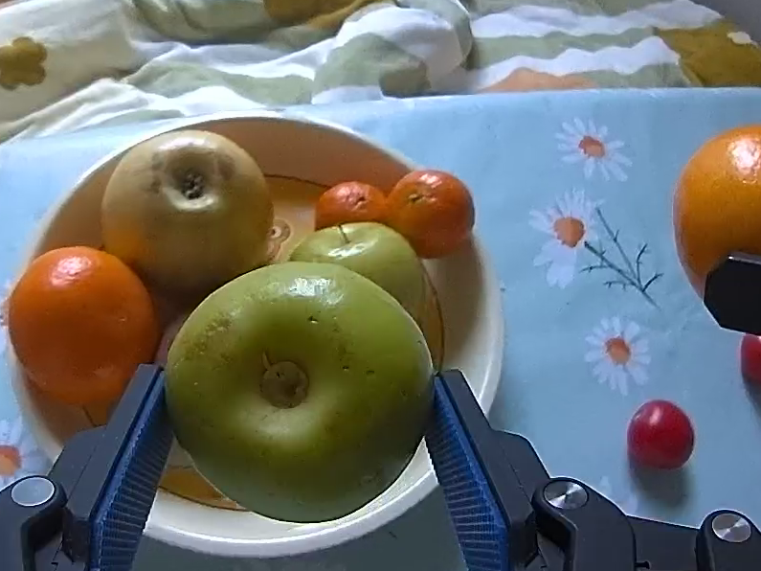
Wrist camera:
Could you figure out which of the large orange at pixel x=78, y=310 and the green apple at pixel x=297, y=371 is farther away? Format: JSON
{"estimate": "large orange"}
